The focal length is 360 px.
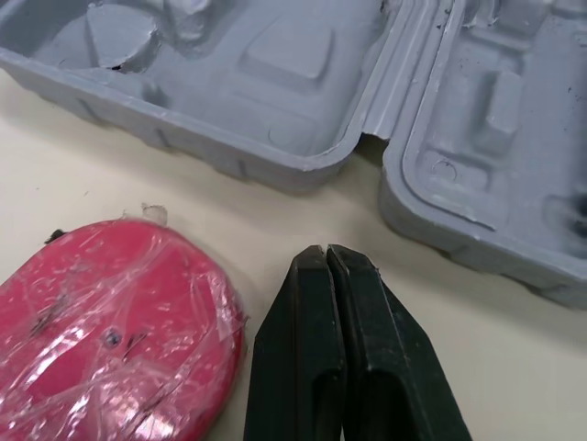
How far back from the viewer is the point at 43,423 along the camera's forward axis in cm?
6.9

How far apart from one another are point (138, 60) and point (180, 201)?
57 mm

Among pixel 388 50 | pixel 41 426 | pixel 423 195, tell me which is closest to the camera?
pixel 41 426

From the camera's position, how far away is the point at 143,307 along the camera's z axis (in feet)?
0.262

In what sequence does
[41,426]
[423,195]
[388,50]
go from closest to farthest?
[41,426] → [423,195] → [388,50]

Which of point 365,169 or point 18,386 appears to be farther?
point 365,169

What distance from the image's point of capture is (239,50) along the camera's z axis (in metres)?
0.136

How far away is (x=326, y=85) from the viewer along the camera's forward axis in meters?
0.129

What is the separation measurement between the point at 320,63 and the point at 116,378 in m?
0.117

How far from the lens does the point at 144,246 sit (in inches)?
3.42

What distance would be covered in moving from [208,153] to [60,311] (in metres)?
0.055

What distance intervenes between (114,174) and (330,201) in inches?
2.80

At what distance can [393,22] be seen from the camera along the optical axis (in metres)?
0.121

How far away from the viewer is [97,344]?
75 mm

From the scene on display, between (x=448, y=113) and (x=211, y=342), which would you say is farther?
(x=448, y=113)

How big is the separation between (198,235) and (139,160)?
0.035m

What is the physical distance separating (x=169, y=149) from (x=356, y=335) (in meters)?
0.090

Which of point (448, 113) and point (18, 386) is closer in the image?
point (18, 386)

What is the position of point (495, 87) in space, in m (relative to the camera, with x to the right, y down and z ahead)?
(0.067, -0.045, 0.120)

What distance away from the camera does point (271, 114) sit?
12.6cm

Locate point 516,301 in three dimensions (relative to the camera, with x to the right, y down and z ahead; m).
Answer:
(0.063, 0.022, 0.103)

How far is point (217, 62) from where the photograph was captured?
134 millimetres

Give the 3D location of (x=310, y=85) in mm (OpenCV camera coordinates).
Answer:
(5, -49, 129)
